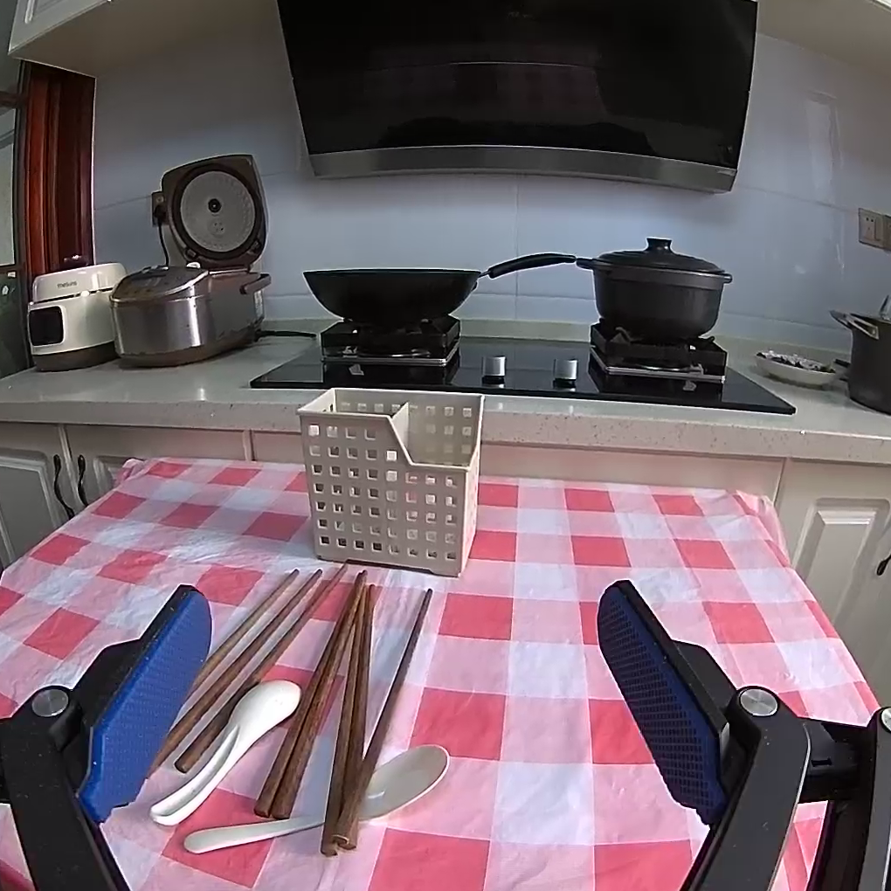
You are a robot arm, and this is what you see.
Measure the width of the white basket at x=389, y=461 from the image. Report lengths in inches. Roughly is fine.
6
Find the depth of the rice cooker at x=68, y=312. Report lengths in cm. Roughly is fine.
96
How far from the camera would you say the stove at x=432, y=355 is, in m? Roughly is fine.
0.86
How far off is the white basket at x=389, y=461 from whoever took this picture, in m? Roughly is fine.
0.44
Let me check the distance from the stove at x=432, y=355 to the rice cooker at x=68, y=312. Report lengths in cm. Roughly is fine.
78
